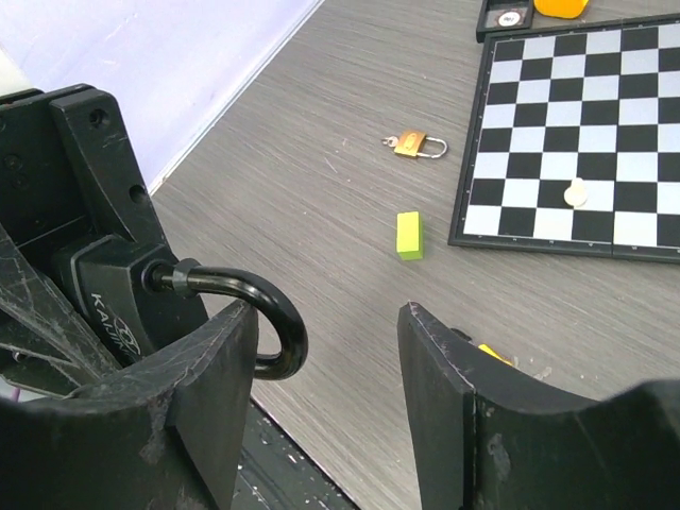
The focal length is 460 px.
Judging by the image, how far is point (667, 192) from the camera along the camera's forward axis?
1.460ft

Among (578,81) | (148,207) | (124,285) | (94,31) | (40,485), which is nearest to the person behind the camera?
(40,485)

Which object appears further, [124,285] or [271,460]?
[271,460]

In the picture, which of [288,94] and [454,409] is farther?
[288,94]

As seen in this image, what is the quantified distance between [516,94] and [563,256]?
21.4 centimetres

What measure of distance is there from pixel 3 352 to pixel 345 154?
50.7 centimetres

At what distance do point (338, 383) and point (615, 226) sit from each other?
324 mm

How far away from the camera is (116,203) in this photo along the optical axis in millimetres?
183

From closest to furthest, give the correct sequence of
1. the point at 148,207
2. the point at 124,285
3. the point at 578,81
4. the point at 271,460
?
the point at 124,285 < the point at 148,207 < the point at 271,460 < the point at 578,81

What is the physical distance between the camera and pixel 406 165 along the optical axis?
591mm

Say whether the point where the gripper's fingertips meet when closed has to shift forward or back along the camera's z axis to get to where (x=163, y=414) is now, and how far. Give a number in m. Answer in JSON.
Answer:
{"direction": "back", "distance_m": 0.083}

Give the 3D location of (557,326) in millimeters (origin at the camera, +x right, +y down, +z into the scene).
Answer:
(212, 70, 447)

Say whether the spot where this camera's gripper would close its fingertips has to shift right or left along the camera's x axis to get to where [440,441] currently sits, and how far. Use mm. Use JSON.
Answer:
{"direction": "right", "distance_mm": 24}

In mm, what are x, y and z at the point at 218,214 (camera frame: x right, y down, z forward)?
(-178, -60, 671)

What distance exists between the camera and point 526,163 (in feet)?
1.677

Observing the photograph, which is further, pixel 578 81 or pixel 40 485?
pixel 578 81

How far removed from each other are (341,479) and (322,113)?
492mm

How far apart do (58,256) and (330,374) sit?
37.7 centimetres

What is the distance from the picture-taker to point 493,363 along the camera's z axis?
92 mm

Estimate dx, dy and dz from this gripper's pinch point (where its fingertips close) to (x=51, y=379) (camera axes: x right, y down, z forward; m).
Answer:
(-0.110, 0.032, 0.029)

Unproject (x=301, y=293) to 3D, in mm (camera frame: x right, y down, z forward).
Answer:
(-48, 48, 565)

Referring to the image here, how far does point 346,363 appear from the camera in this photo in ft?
1.661

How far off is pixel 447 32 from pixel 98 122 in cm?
60.8

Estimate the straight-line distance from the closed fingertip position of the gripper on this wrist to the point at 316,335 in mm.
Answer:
393

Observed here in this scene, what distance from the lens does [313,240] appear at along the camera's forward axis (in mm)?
592

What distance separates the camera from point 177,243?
26.58 inches

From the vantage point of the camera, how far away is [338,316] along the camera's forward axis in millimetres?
535
